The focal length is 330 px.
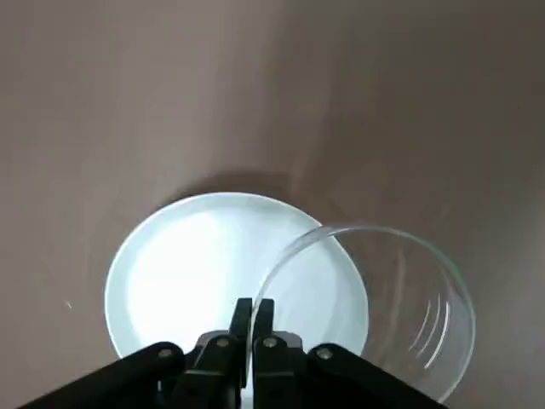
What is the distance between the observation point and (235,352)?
10.7 cm

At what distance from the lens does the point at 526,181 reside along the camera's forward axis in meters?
0.22

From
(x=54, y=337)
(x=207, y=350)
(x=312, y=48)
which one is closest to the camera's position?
(x=207, y=350)

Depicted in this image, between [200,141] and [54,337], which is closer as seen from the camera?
[200,141]

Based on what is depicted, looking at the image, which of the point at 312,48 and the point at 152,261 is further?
the point at 152,261

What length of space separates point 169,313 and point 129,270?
4.5 centimetres

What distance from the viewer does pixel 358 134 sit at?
8.48 inches

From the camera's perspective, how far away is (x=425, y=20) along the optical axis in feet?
0.65

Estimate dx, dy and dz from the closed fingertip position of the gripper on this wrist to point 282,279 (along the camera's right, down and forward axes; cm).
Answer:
(1.4, -0.6, 5.5)

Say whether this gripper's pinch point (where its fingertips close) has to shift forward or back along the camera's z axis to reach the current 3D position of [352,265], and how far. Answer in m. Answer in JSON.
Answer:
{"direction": "forward", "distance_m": 0.055}

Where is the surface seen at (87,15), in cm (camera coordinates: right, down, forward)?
(-11.5, -12.0, 20.3)

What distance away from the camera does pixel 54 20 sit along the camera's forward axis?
204 millimetres

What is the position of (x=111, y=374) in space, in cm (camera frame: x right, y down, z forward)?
(-4.6, 4.7, 9.2)

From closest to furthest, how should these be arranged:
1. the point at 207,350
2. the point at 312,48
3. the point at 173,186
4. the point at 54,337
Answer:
1. the point at 207,350
2. the point at 312,48
3. the point at 173,186
4. the point at 54,337

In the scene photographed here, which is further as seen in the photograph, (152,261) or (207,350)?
(152,261)

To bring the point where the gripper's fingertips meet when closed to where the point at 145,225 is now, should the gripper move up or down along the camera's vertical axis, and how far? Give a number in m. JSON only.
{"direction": "up", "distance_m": 0.040}

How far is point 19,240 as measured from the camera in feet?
0.80

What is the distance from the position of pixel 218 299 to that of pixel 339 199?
0.11 meters

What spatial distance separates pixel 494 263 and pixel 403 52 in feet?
0.52

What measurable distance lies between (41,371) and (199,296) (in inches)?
6.16

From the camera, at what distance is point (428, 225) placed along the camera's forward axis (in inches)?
9.02

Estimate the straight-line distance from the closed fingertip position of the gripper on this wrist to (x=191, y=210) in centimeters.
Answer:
9.3

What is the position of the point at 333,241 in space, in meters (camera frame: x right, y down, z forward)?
(0.037, 0.020, 0.207)

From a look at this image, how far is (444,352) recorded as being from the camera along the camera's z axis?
0.23 meters

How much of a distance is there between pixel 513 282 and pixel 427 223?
0.261ft

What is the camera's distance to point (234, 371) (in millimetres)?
106

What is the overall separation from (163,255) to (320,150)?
0.13m
